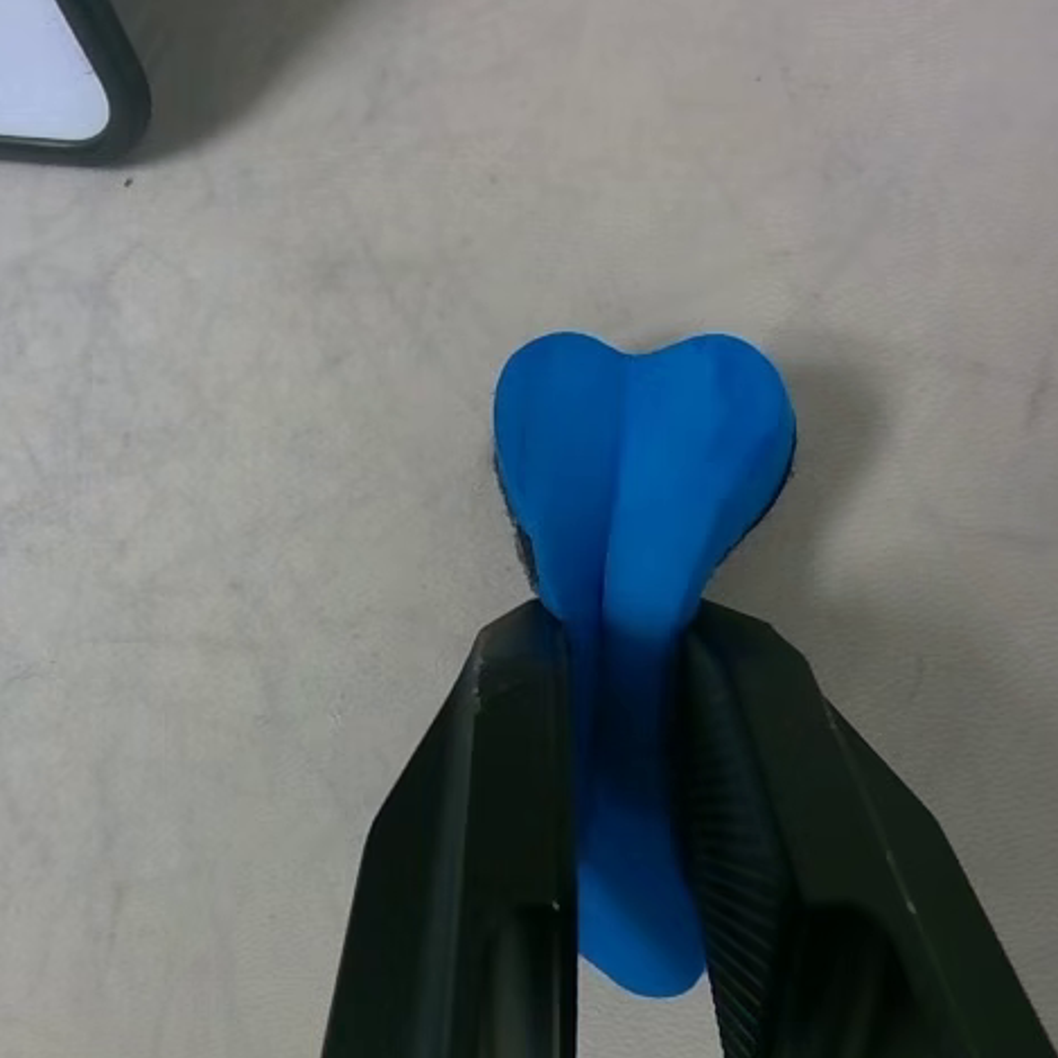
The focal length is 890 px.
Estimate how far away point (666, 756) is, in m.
0.090
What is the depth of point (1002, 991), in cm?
5.8
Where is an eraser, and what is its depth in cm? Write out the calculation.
Pixel: (641, 479)
Edges: (644, 355), (644, 993)
Apparent size = 993 − 355 = 638 px
True size ≈ 6.7 cm
Distance = focal length × true size / apparent size = 890 × 6.7 / 638 = 9.3 cm
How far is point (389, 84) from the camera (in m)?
0.129
